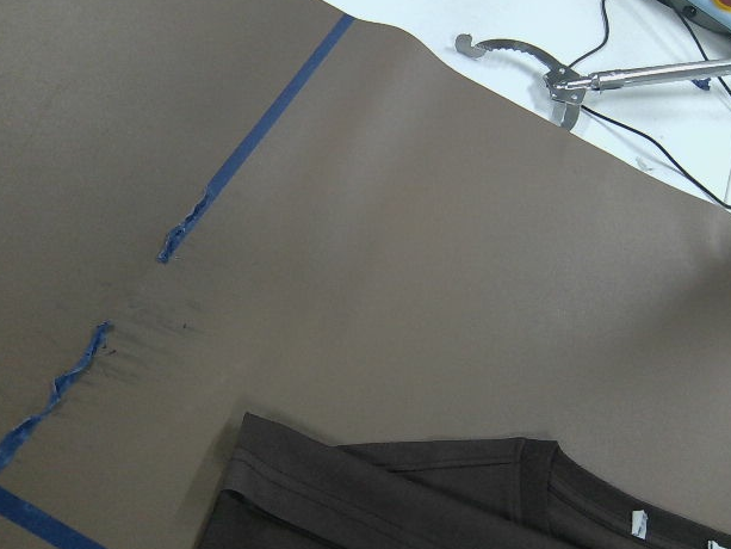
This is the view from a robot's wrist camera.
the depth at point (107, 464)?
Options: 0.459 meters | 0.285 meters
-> 0.285 meters
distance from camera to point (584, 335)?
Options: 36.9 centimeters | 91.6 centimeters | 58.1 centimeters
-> 36.9 centimeters
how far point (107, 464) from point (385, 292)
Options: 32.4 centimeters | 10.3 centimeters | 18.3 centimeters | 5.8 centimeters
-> 18.3 centimeters
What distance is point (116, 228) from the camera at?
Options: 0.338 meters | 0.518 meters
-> 0.338 meters
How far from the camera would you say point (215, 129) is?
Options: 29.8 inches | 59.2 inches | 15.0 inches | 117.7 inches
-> 15.0 inches
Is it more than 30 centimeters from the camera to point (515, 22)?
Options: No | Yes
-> Yes
